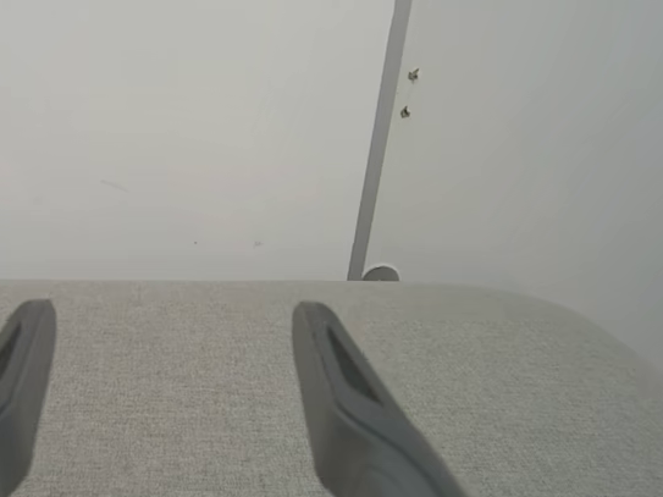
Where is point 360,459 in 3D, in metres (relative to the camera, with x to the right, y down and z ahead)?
(0.004, 0.028, 0.083)

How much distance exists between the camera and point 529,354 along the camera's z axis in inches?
16.26

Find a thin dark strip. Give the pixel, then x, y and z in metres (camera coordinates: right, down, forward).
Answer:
(393, 55), at (0.056, -0.184, 0.613)

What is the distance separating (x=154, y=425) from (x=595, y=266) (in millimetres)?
671

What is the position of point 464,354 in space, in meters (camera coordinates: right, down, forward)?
(0.078, 0.065, 0.397)

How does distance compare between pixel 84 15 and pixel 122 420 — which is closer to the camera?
pixel 122 420

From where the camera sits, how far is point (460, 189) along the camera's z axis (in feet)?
2.398

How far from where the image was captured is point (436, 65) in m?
0.661

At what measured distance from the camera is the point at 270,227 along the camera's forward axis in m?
0.625

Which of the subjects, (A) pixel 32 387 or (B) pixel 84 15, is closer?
(A) pixel 32 387

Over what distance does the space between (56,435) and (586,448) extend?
0.260m

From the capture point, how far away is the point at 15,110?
504 millimetres

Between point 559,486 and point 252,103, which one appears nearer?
point 559,486

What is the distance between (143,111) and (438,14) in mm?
306

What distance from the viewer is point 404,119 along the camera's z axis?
67.8cm

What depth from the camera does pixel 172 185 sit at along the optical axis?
0.577 m

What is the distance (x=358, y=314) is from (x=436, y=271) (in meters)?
0.364

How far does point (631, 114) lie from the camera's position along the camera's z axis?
74.1 cm
